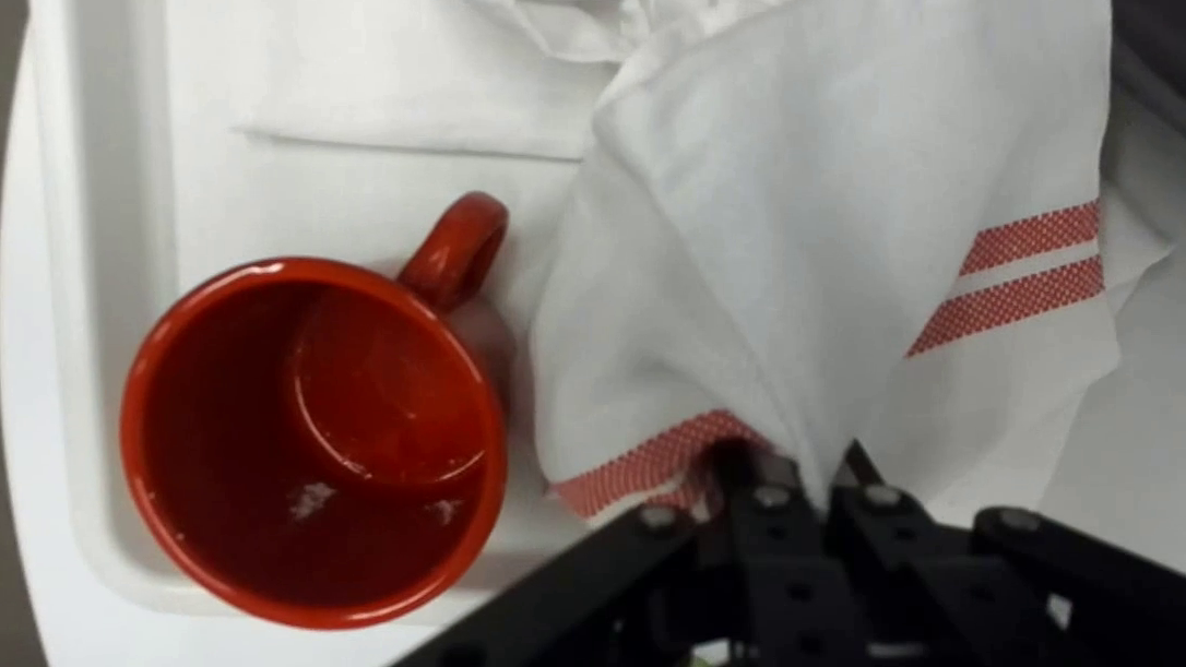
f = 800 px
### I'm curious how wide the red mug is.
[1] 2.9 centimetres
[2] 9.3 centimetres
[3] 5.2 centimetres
[2]

